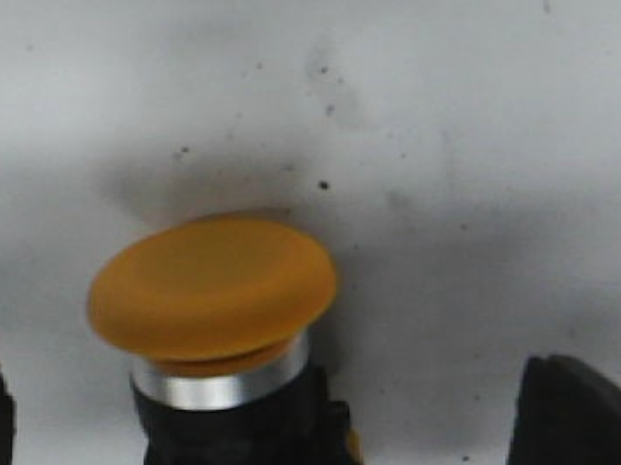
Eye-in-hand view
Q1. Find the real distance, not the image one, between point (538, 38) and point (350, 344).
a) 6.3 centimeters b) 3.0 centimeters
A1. a) 6.3 centimeters

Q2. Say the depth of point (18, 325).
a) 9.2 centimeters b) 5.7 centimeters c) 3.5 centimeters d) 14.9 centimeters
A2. d) 14.9 centimeters

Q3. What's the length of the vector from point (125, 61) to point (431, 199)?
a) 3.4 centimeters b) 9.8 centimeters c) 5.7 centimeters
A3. c) 5.7 centimeters

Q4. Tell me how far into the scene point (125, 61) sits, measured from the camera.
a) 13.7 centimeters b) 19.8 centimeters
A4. a) 13.7 centimeters

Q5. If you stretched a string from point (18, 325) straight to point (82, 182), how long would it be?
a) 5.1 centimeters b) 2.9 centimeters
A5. b) 2.9 centimeters

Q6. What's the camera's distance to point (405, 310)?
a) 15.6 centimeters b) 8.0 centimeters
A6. a) 15.6 centimeters

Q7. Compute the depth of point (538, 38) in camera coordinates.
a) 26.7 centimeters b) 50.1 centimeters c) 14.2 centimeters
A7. c) 14.2 centimeters

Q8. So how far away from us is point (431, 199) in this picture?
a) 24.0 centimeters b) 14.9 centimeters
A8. b) 14.9 centimeters

